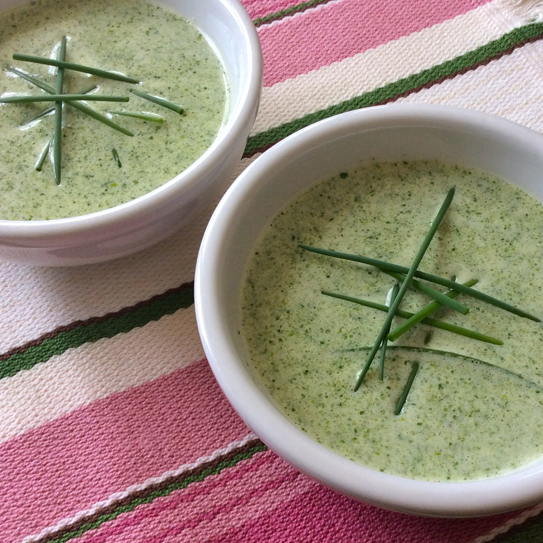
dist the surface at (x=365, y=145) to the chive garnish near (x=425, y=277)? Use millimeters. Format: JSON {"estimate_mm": 48}
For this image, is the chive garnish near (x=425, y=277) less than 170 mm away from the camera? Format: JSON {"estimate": false}
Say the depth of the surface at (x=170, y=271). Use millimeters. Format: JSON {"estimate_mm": 325}
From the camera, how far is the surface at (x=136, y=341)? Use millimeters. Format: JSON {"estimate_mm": 312}
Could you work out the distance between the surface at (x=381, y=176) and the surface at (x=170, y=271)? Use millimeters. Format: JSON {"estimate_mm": 76}
